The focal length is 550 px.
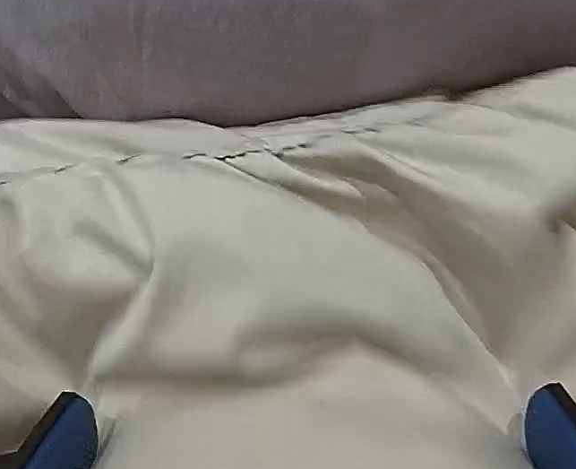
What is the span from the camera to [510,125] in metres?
0.121

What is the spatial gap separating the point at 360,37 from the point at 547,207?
0.062 m

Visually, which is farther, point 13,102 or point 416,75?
point 13,102

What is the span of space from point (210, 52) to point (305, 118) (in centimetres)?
3.2

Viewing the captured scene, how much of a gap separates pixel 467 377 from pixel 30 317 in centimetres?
9.8

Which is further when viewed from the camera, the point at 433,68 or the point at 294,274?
the point at 433,68

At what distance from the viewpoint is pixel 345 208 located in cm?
12.7

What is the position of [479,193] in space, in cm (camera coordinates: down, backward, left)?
(-0.9, -11.7, -4.2)

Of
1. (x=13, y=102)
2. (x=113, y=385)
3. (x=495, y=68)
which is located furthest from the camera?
(x=13, y=102)

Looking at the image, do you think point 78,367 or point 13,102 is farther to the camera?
point 13,102

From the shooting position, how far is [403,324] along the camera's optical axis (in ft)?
0.378

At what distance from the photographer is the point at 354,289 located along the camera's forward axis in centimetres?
11.6

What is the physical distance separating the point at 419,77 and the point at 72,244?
9.6 cm

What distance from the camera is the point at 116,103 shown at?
161 millimetres

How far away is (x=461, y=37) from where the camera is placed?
12.9 centimetres

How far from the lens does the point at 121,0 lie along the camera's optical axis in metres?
0.135

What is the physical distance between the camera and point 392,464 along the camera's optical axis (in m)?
0.094

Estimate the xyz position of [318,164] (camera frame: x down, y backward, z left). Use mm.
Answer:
(-16, -128, -7)

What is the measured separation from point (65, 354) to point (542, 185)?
0.114 m

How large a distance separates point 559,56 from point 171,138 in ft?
0.352

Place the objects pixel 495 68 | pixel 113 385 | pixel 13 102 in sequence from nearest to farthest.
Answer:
pixel 113 385 → pixel 495 68 → pixel 13 102

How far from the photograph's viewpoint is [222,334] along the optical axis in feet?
0.373

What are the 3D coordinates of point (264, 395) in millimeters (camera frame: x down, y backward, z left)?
(32, -109, 5)
